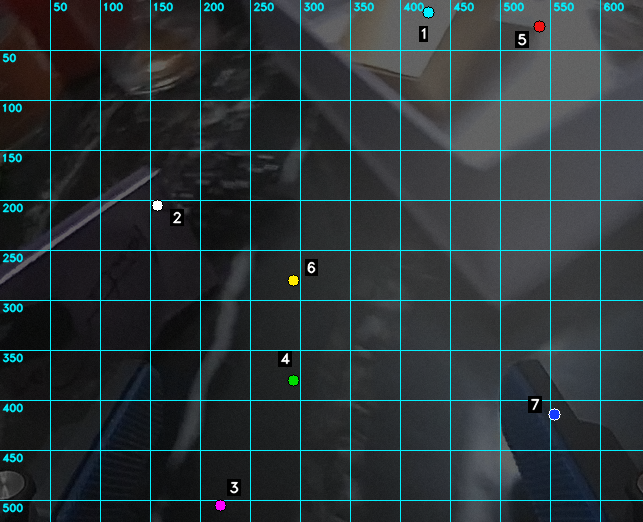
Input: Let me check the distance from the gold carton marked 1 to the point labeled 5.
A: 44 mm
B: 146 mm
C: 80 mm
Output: C
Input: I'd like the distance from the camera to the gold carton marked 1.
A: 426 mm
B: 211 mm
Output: B
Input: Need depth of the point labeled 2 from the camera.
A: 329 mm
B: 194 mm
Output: B
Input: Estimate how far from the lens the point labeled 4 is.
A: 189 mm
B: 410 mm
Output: A
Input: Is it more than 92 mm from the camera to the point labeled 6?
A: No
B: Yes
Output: B
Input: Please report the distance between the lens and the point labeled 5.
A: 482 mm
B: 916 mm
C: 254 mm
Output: C
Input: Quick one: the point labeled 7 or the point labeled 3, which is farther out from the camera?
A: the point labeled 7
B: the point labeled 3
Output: B
